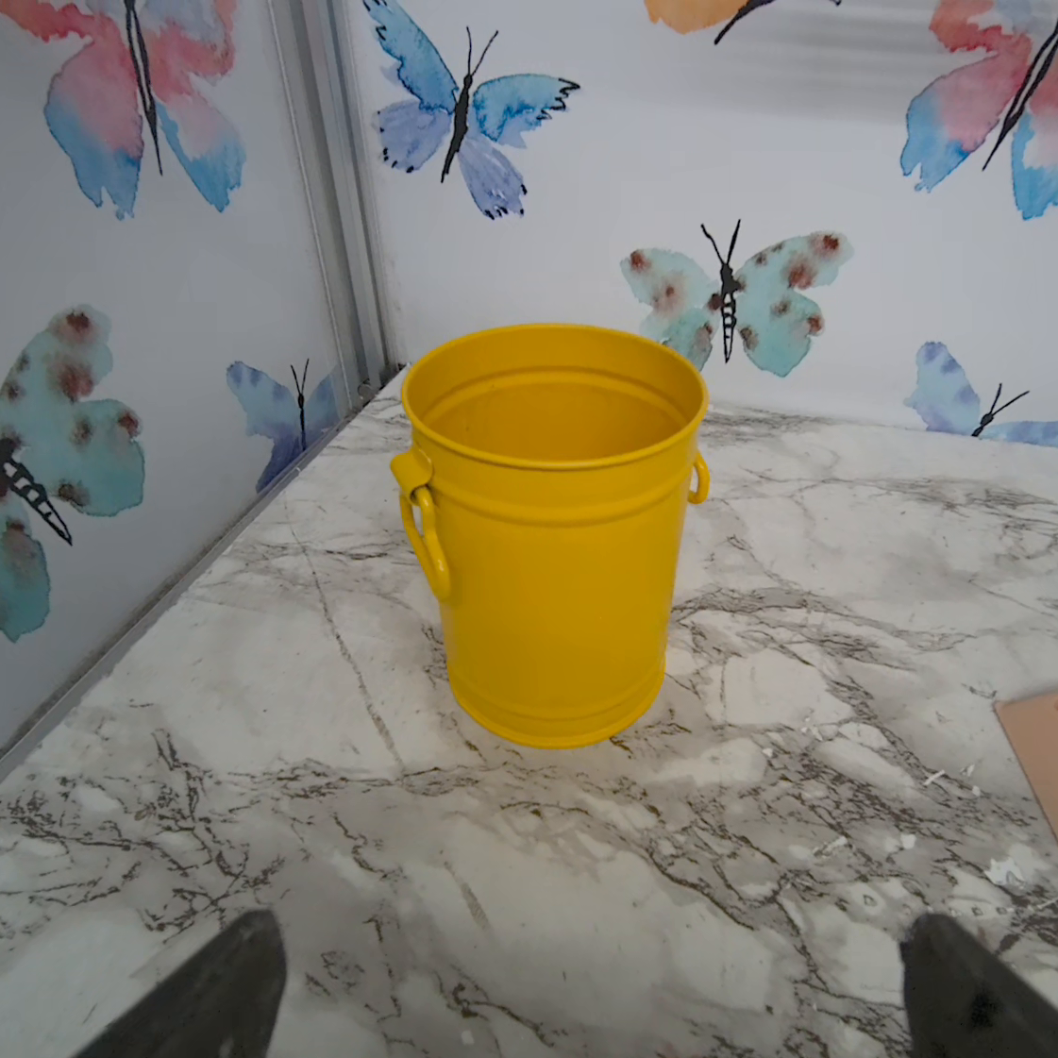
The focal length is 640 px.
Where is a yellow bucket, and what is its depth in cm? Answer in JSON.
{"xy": [545, 474], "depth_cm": 16.9}
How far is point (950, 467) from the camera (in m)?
0.397
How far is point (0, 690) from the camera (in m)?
0.282
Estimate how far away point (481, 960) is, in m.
0.186
